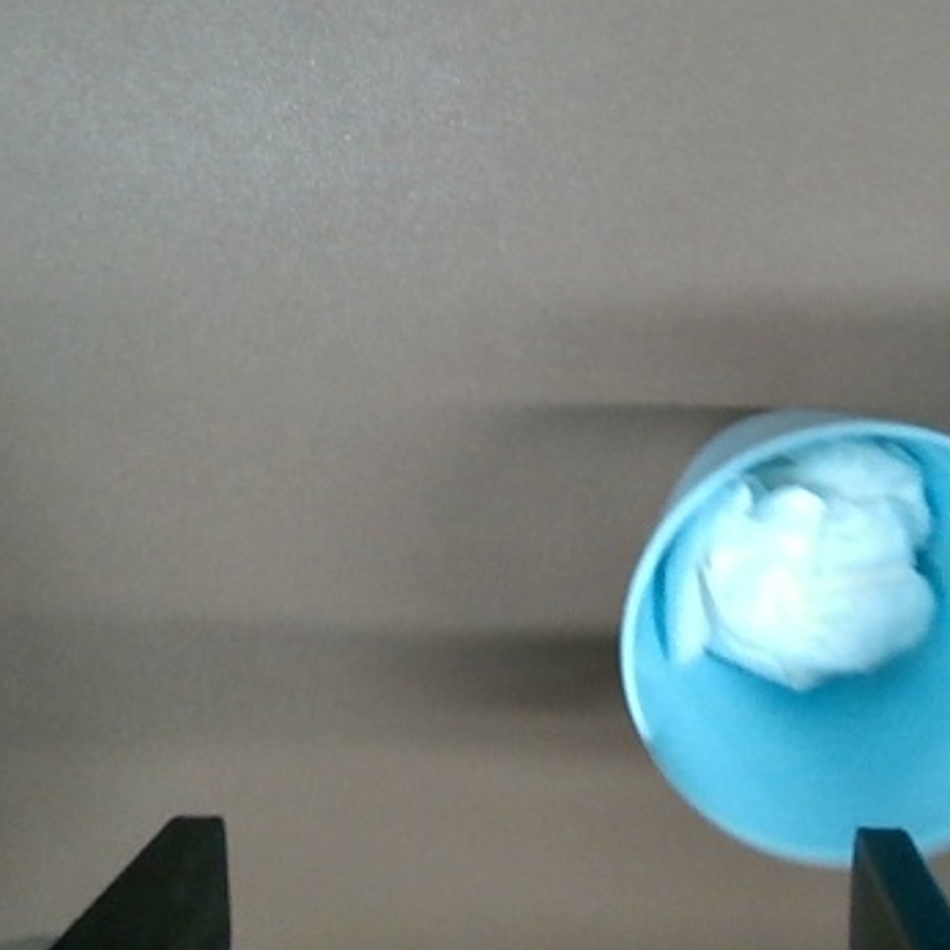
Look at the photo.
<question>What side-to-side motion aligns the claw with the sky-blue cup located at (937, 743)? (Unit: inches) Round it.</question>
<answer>3in to the right.</answer>
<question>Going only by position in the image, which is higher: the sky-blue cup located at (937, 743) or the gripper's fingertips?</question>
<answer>The sky-blue cup located at (937, 743).</answer>
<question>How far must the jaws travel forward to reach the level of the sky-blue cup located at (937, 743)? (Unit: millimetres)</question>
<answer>41mm.</answer>
